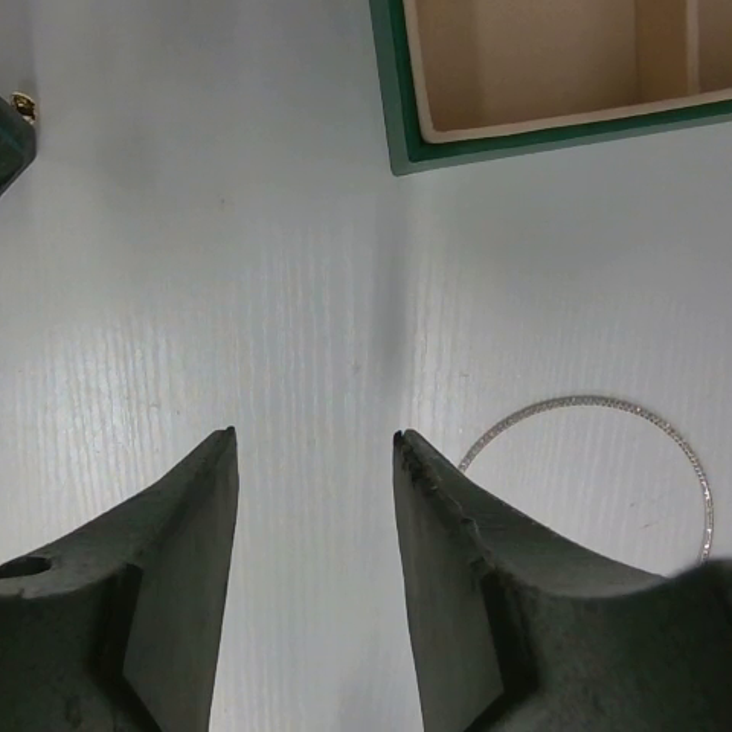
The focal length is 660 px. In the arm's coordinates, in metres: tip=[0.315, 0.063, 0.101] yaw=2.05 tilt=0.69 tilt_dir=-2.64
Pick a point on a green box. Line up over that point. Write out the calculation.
Green box: at (415, 153)
Where the gripper would land: (320, 364)
Error right in the image ~ 0.026 m
Error up in the image ~ 0.067 m
Image right, in the arm's axes = (cos(yaw), sin(yaw)) = (cos(2.05), sin(2.05)) = (-0.461, 0.887)
Image up, in the arm's axes = (-sin(yaw), cos(yaw)) = (-0.887, -0.461)
Move = error right * image right + error up * image up = 0.026 * (-0.461, 0.887) + 0.067 * (-0.887, -0.461) = (-0.071, -0.008) m
Goal = tip + move = (0.315, 0.063) + (-0.071, -0.008) = (0.244, 0.055) m
Length of the move = sqrt((-0.071)**2 + (-0.008)**2) = 0.071 m
Lined up already (within 0.02 m)? 0.071 >= 0.02, so no
